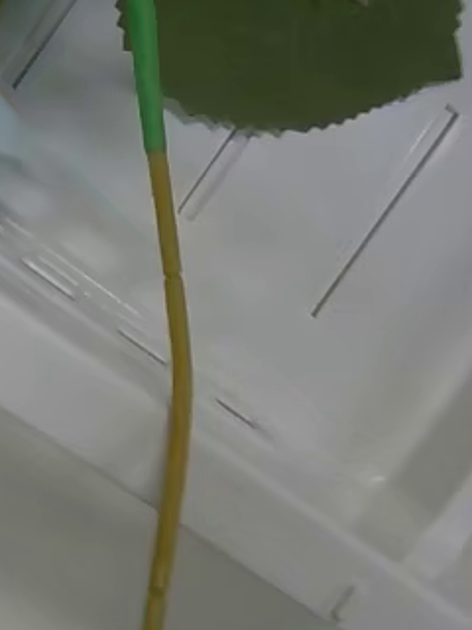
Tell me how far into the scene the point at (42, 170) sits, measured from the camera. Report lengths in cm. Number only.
22
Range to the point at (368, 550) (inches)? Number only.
5
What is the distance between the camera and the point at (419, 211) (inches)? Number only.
10
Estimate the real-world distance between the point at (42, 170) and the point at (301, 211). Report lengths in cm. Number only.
8
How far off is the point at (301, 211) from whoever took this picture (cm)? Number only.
24
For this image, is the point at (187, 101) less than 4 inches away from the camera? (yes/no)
No.
